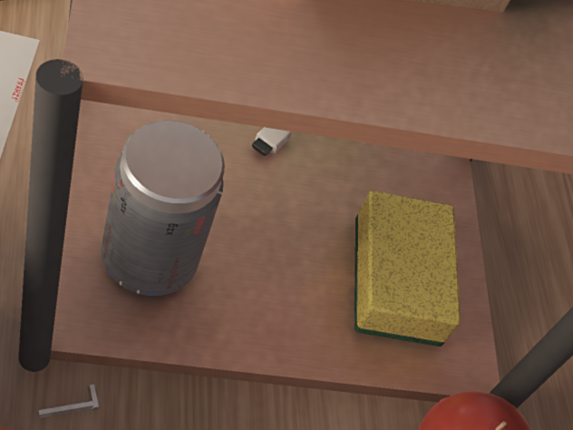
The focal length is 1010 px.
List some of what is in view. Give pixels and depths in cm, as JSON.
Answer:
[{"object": "hex key", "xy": [73, 407], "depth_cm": 64.0}, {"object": "plug", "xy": [270, 141], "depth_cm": 77.9}, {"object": "jar", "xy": [161, 207], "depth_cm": 60.3}, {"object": "sponge", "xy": [406, 269], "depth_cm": 70.9}]

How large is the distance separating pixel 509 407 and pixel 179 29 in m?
0.33

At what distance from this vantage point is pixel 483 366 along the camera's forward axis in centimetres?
72.4

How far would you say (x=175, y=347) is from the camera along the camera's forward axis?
67.2cm

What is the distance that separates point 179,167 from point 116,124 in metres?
0.17

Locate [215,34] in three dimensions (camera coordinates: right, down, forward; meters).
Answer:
(-0.033, -0.084, 0.474)

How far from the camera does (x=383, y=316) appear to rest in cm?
69.2

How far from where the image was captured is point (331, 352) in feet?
2.30

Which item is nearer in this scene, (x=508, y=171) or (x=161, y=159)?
(x=161, y=159)

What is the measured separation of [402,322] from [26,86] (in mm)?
340

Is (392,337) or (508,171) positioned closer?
(392,337)

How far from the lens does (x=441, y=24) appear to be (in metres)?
0.52

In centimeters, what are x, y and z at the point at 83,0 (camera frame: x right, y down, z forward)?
(-9.4, -9.9, 46.6)

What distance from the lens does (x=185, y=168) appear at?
0.61 meters

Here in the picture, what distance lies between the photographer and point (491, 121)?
1.592 ft

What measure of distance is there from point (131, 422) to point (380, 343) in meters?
0.18

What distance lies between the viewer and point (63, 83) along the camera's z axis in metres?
0.44
